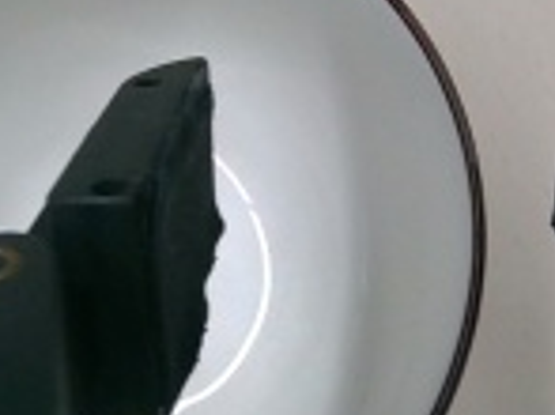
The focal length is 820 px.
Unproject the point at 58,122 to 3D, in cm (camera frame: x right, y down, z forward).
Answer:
(-4.4, -1.8, 17.1)

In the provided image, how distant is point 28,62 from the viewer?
0.165 metres

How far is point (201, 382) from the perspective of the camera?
0.583ft

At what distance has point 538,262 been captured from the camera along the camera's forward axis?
18.2 centimetres

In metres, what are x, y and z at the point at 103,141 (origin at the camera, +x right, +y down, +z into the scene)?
(-0.018, -0.007, 0.086)

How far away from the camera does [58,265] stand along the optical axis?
0.256ft

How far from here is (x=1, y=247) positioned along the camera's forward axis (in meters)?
0.076

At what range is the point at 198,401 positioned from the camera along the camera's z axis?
0.579 feet

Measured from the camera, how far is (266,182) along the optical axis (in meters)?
0.181

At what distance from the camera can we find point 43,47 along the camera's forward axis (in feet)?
0.537

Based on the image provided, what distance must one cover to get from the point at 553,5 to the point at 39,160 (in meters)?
0.124

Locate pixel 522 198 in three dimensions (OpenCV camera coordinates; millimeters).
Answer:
(56, -2, 184)

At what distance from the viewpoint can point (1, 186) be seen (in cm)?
17.8

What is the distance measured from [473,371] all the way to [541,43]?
0.259 ft
